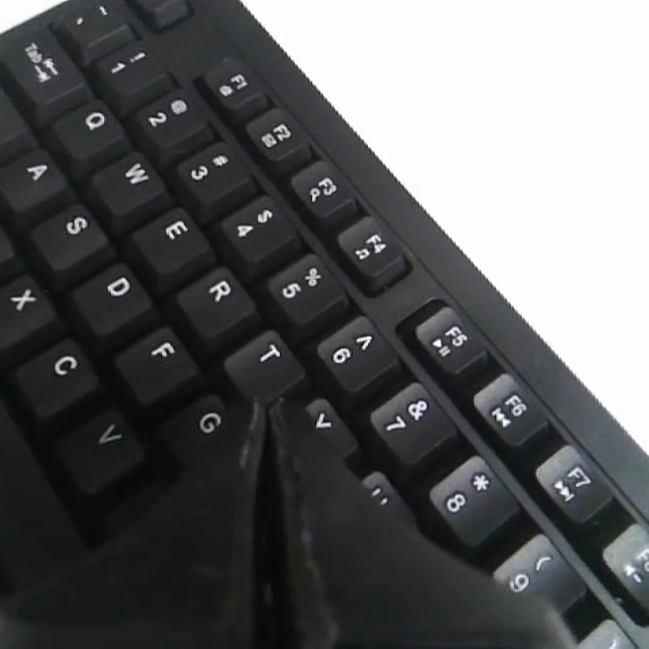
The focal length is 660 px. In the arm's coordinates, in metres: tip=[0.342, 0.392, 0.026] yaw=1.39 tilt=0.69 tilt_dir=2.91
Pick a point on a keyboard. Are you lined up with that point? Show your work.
Keyboard: at (106, 229)
Spot straight below the gripper: (259, 491)
Error right in the image ≈ -0.037 m
Error up in the image ≈ 0.060 m
Image right, in the arm's axes = (cos(yaw), sin(yaw)) = (cos(1.39), sin(1.39)) = (0.180, 0.984)
Image up, in the arm's axes = (-sin(yaw), cos(yaw)) = (-0.984, 0.180)
Move = error right × image right + error up × image up = -0.037 × (0.180, 0.984) + 0.060 × (-0.984, 0.180) = (-0.066, -0.026) m
Target = tip + move = (0.342, 0.392) + (-0.066, -0.026) = (0.276, 0.366) m
Length of the move = √((-0.066)² + (-0.026)²) = 0.071 m
Lined up (within 0.02 m)? 0.071 ≥ 0.02, so no
